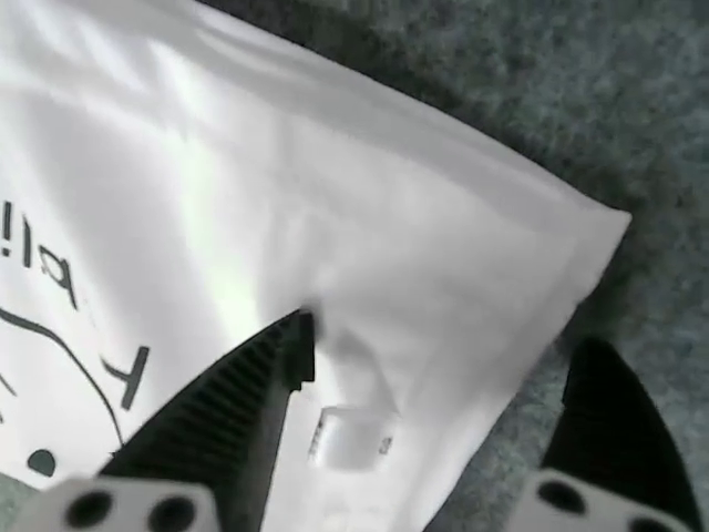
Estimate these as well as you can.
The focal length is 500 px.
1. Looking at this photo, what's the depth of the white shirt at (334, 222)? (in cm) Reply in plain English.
The white shirt at (334, 222) lies at roughly 12 centimetres from the camera.
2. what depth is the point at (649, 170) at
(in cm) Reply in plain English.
The distance from the camera to the point at (649, 170) comes out to 10 centimetres.
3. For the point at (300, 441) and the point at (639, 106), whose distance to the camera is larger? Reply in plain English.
Between the point at (300, 441) and the point at (639, 106), the object deeper in the scene is the point at (300, 441).
